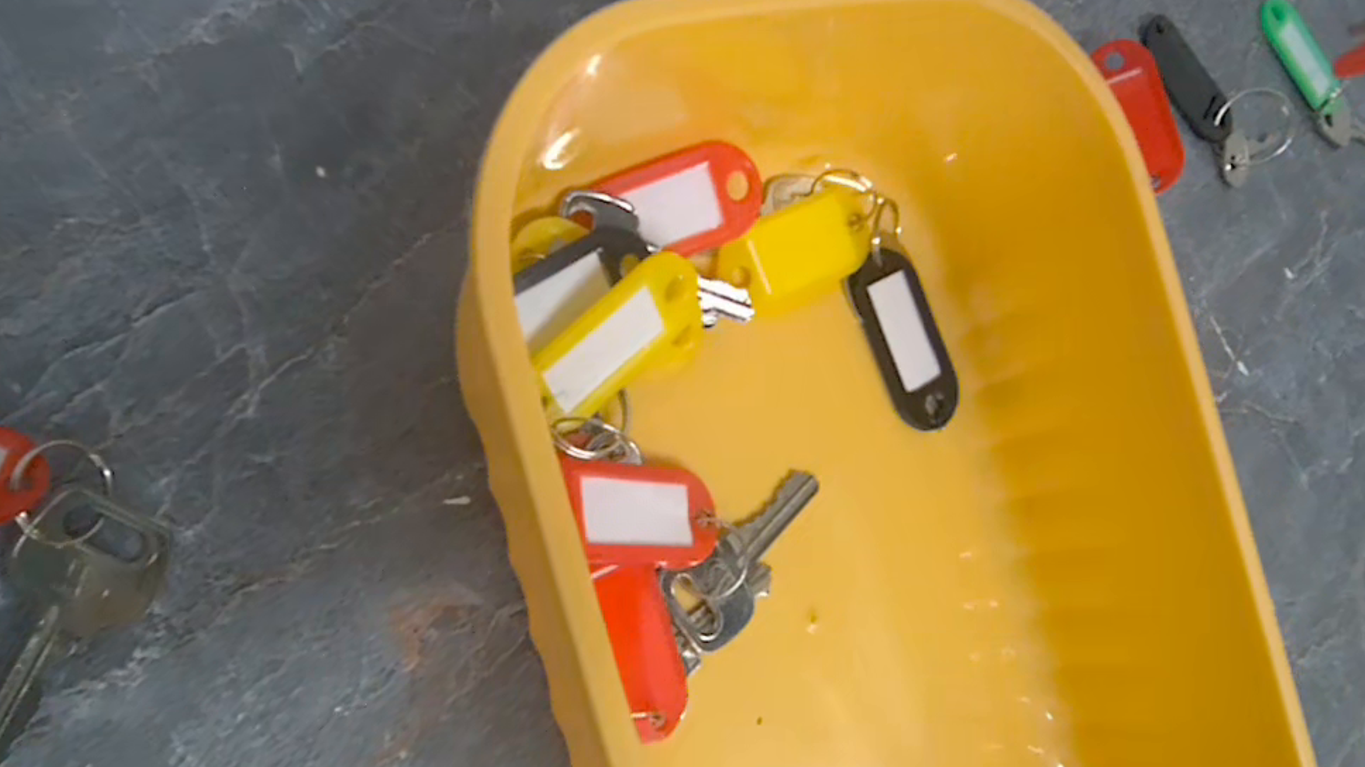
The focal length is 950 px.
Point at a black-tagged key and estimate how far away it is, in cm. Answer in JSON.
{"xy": [887, 291], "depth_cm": 25.7}
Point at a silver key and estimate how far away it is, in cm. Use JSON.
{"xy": [88, 561], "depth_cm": 17.4}
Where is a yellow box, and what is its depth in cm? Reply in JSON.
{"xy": [990, 755], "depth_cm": 25.9}
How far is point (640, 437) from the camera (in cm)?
22.2
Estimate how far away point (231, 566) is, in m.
0.186
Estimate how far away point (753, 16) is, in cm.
17.6
